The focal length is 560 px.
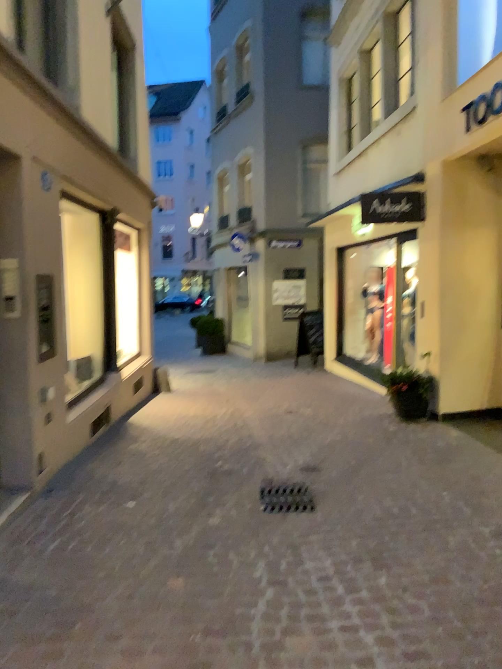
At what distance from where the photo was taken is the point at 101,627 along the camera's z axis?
231 cm

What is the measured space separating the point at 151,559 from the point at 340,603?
1039 millimetres

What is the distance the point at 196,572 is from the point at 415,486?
1918mm

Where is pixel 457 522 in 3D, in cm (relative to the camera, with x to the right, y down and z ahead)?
(124, 117, 332)

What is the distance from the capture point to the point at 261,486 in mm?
4113

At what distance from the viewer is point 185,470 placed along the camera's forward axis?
4.46 m

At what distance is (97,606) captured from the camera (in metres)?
2.47

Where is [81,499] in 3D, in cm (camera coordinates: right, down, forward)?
(-117, 119, 384)

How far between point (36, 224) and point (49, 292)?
0.56 meters

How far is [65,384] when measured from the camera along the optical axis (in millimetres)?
4559

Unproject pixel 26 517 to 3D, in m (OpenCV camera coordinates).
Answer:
(-1.44, 1.23, 3.58)

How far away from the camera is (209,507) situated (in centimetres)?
376

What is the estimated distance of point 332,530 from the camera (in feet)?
11.1

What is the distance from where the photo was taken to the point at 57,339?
4.46 m

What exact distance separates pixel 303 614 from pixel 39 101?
12.4ft

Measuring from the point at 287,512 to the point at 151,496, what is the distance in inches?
37.9

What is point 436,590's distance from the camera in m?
2.57
